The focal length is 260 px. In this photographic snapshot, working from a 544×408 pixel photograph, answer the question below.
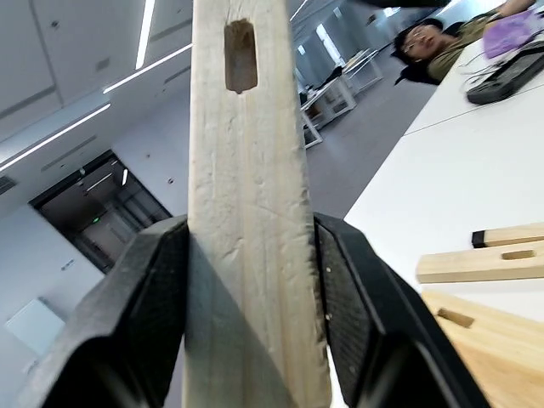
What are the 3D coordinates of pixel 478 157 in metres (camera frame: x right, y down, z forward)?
(0.340, -0.091, 0.418)

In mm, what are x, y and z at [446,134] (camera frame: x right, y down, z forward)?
(370, -164, 536)

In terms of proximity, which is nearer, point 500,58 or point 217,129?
point 217,129

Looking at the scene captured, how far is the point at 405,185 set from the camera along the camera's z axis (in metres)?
0.507

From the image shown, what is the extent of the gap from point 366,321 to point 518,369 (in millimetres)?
188

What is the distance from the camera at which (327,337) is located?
0.075 metres

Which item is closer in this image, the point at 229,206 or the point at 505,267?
the point at 229,206

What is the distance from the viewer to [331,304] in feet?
0.235

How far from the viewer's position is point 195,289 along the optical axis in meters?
0.074

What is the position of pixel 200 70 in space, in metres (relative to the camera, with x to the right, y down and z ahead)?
(-0.024, -0.050, 0.091)

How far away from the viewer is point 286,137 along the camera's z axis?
0.282 ft

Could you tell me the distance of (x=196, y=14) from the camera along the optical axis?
95 mm

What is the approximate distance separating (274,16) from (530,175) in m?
0.396

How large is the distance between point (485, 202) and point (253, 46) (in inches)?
15.15

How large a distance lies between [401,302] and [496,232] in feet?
0.996

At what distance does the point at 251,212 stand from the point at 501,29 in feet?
3.200

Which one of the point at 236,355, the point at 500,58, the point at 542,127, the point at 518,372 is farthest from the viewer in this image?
the point at 500,58

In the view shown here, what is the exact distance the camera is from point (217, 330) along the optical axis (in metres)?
0.070

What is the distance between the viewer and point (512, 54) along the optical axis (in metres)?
0.600

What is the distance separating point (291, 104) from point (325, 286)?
0.061 m

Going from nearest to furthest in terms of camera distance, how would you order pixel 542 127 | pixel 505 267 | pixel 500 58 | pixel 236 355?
pixel 236 355 < pixel 505 267 < pixel 542 127 < pixel 500 58

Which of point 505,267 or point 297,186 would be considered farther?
point 505,267

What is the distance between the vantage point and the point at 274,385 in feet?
0.219
